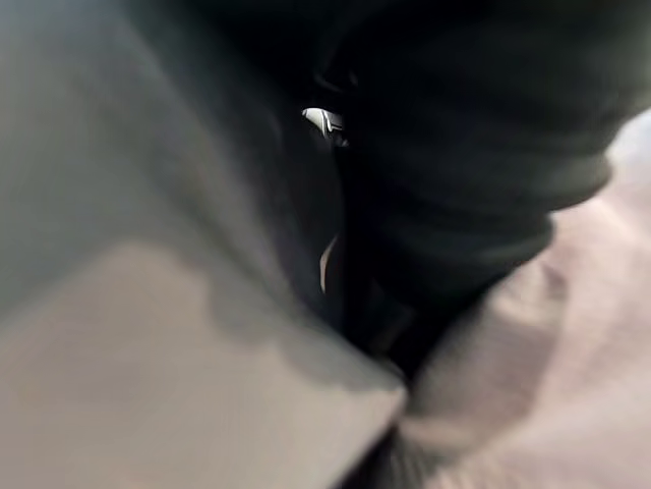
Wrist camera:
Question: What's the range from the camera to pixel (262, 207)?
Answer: 3.3 inches

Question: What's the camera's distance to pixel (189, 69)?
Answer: 3.0 inches

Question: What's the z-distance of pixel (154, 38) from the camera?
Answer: 2.9 inches

